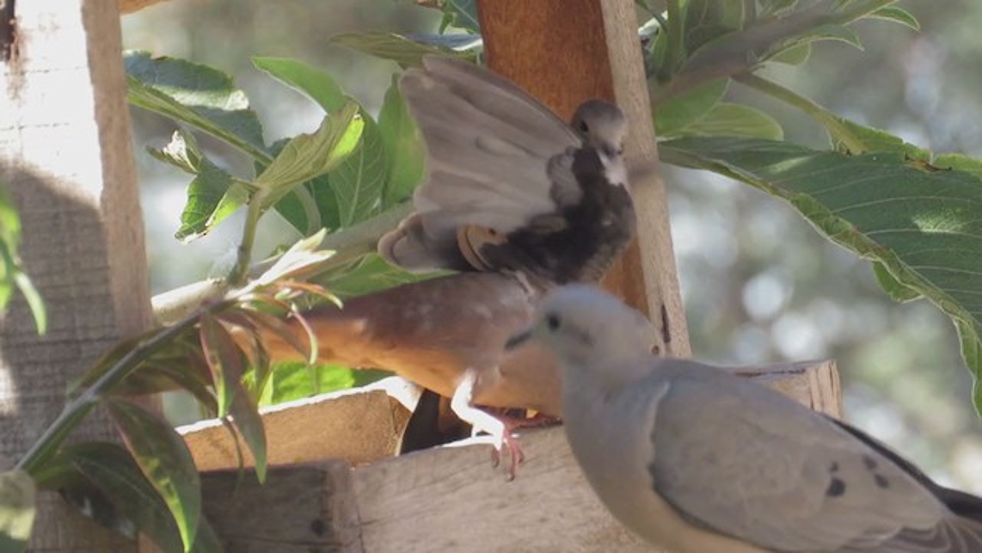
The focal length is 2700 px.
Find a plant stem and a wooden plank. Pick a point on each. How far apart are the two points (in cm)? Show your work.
Plant stem: at (332, 241), depth: about 108.9 cm
Wooden plank: at (316, 429), depth: about 108.2 cm
Difference in the image plane: about 7.5 cm
Depth difference = 108.9 - 108.2 = 0.7 cm
Distance = sqrt(difference in the image plane^2 + depth difference^2) = sqrt(7.5^2 + 0.7^2) = 7.5 cm
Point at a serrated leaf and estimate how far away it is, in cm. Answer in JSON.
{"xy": [194, 99], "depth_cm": 116.6}
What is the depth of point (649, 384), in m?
0.906
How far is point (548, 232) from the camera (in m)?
0.996
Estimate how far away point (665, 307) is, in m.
1.043
